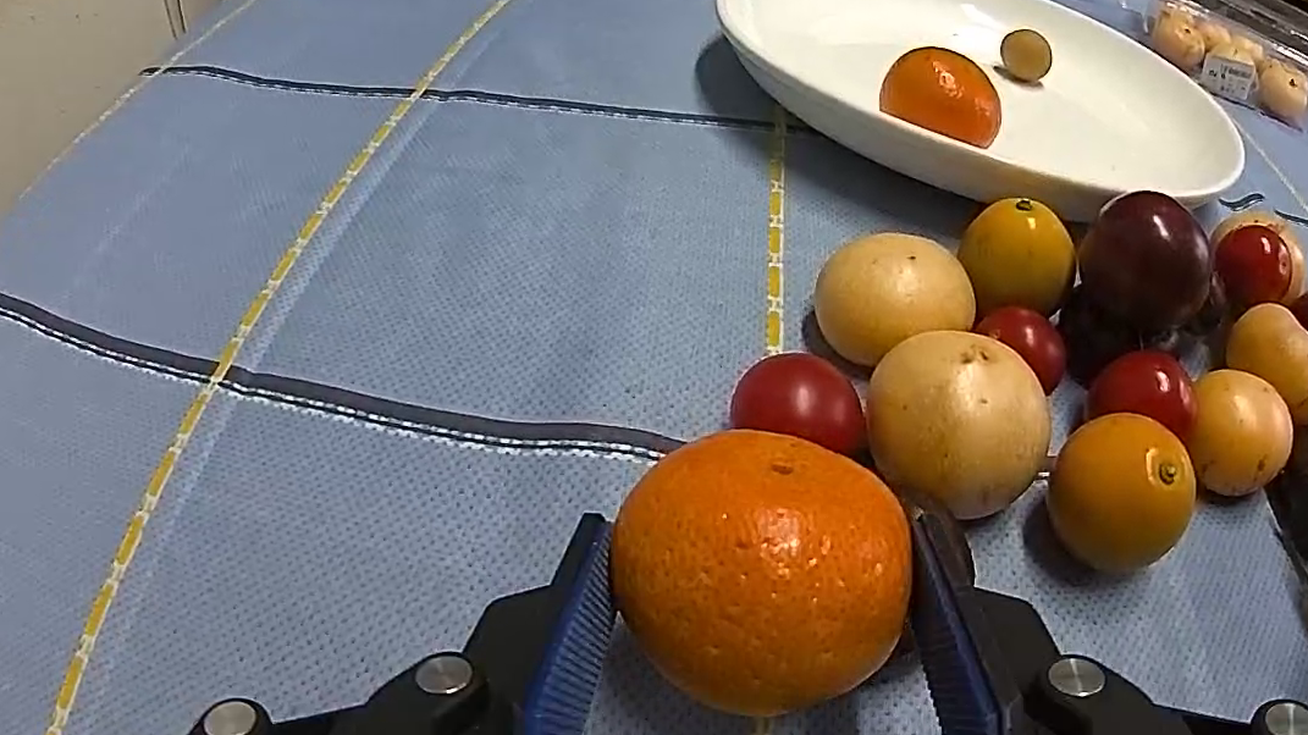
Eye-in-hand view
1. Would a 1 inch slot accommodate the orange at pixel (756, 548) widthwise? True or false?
False.
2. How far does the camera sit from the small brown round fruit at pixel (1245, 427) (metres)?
0.18 metres.
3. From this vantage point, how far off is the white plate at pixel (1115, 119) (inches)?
14 inches.
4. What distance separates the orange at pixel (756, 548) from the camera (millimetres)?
99 millimetres.
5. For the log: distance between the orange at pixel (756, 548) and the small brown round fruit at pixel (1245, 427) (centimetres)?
16 centimetres.
